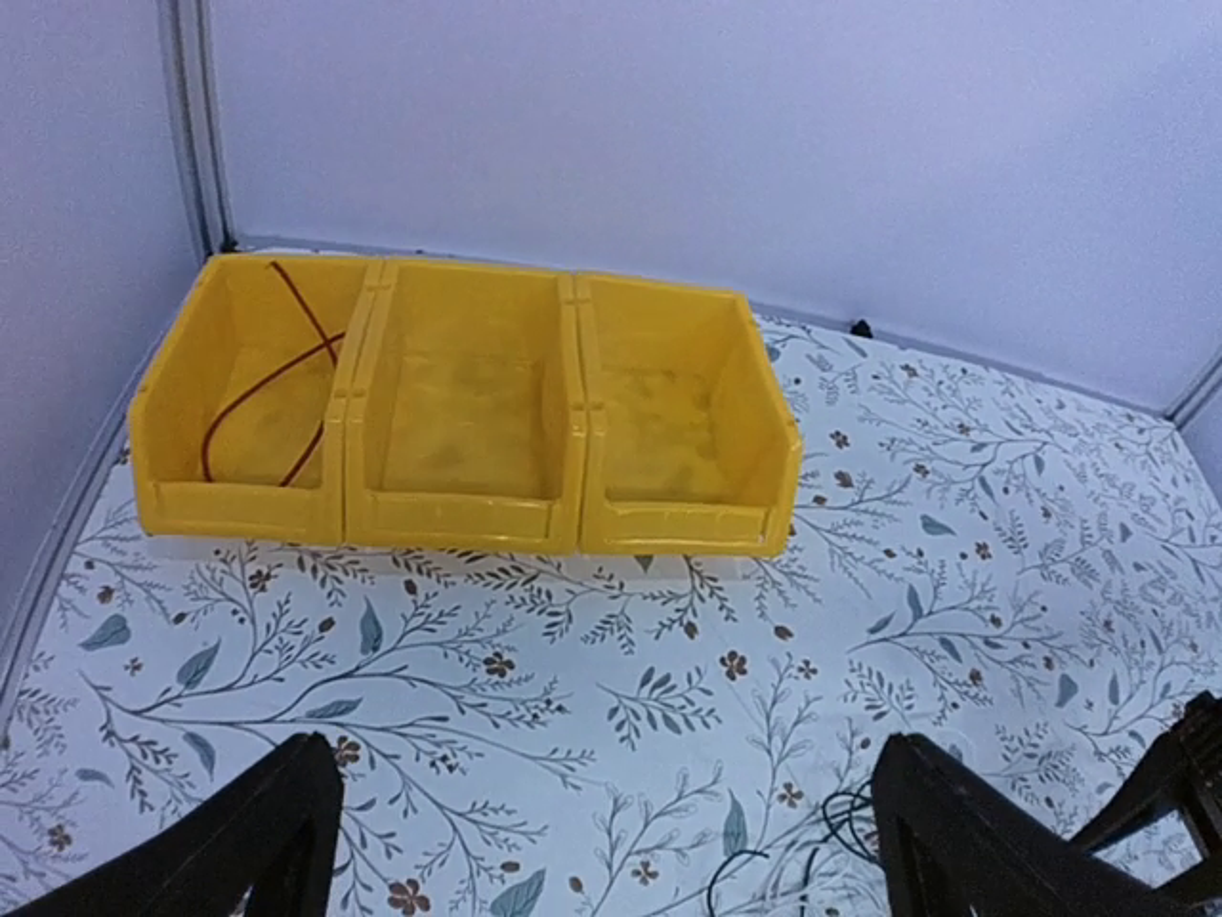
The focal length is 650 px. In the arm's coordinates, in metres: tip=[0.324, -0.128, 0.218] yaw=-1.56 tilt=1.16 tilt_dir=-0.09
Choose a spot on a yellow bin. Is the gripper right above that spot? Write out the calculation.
Yellow bin: at (694, 463)
Where the gripper would land: (504, 863)
Offset right in the picture ≈ 0.105 m
Offset up in the picture ≈ 0.250 m
Picture right, in the arm's axes = (cos(yaw), sin(yaw)) = (cos(-1.56), sin(-1.56)) = (0.011, -1.000)
Picture up, in the arm's axes = (-sin(yaw), cos(yaw)) = (1.000, 0.011)
Move = offset right * picture right + offset up * picture up = 0.105 * (0.011, -1.000) + 0.250 * (1.000, 0.011) = (0.251, -0.102) m
Target = tip + move = (0.324, -0.128) + (0.251, -0.102) = (0.575, -0.230) m
Length of the move = sqrt(0.251^2 + (-0.102)^2) = 0.271 m
Lined up (within 0.02 m)? 0.271 >= 0.02, so no
